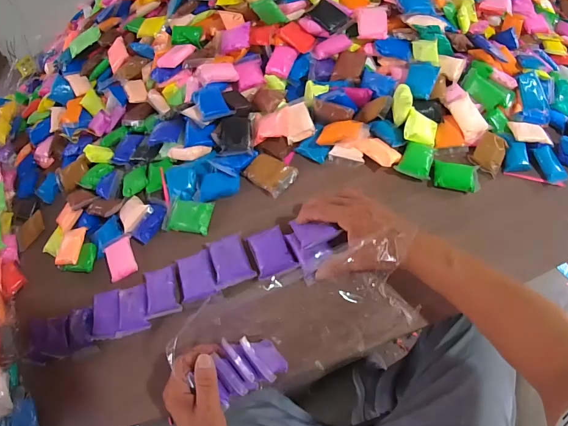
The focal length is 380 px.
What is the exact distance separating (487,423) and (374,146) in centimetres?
41.8

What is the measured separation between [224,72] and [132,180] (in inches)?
8.77

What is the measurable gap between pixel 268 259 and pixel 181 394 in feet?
0.639

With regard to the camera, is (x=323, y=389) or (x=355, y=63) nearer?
(x=355, y=63)

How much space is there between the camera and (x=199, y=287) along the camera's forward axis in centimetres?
45.7

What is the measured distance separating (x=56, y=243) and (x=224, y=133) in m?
0.333

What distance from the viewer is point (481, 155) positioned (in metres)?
0.495

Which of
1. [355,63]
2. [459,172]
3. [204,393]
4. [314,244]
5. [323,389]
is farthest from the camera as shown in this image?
[323,389]

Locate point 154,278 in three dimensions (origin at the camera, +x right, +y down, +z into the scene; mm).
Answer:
(-173, 82, 472)

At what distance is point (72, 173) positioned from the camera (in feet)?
1.980

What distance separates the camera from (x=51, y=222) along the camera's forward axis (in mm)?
596

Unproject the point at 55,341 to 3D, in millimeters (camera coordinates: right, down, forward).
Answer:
(-340, 170, 447)

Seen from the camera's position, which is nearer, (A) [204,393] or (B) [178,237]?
(A) [204,393]

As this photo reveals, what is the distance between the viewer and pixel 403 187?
20.03 inches

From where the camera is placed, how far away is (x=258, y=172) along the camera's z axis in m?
0.538

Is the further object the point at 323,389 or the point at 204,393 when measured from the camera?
the point at 323,389

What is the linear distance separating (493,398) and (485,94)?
0.462 meters

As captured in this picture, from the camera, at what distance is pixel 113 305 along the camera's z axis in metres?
0.468

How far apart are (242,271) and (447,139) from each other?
35.6cm

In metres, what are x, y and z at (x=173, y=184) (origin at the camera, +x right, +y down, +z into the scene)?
(-0.165, -0.046, 0.541)

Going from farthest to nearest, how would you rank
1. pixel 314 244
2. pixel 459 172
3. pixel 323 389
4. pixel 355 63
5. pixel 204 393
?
pixel 323 389, pixel 355 63, pixel 459 172, pixel 314 244, pixel 204 393

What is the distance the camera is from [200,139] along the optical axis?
0.551 m

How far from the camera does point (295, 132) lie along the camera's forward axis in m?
0.548
